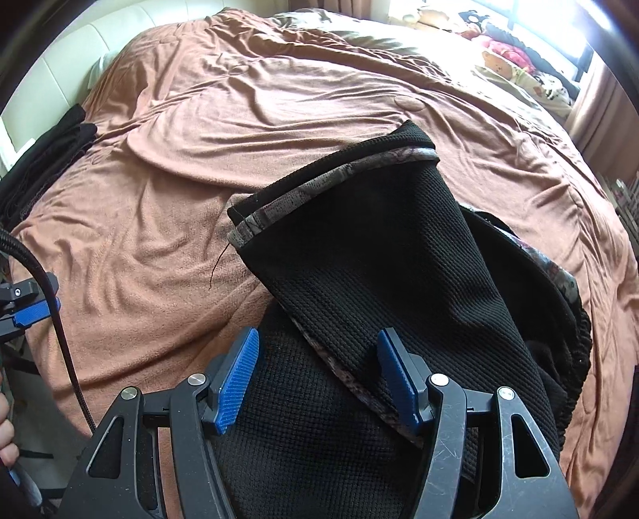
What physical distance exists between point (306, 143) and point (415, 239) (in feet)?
0.619

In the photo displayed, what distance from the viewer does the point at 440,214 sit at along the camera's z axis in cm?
12.6

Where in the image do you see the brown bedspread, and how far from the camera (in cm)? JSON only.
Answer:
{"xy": [239, 119], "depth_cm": 27.4}

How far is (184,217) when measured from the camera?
21.2 centimetres

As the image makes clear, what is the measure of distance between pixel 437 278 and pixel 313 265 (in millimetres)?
66

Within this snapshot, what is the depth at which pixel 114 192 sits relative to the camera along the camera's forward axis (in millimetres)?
221

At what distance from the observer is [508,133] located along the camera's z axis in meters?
0.291

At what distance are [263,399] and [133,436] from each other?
0.072 meters

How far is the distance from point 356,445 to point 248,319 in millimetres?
113

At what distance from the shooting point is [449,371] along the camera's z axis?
11.1 cm

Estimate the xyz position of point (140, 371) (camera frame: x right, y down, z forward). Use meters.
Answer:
(-0.131, 0.073, 0.144)

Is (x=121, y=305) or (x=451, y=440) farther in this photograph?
(x=121, y=305)

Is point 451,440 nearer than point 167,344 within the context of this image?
Yes

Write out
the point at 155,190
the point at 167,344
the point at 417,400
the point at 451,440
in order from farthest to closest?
the point at 155,190, the point at 167,344, the point at 417,400, the point at 451,440

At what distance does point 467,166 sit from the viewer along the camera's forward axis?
0.260m

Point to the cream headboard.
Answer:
(71,51)

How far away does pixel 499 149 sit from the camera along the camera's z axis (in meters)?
0.279

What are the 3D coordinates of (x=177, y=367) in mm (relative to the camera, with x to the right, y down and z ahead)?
(-99, 67, 152)

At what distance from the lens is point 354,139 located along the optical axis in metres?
0.257
